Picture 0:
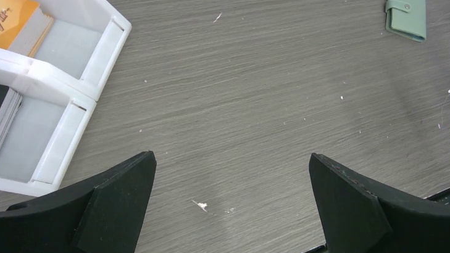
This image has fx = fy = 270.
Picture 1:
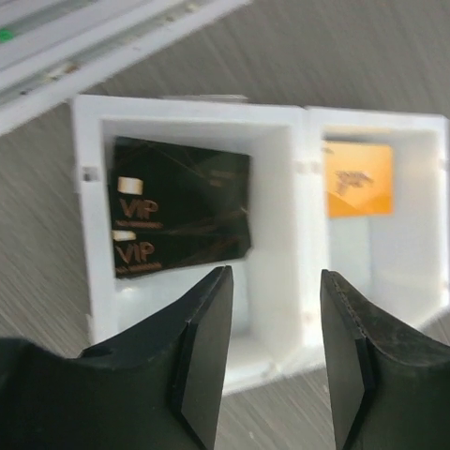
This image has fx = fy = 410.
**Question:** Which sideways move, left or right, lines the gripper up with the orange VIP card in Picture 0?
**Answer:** left

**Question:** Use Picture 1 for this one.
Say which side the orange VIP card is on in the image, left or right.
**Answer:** right

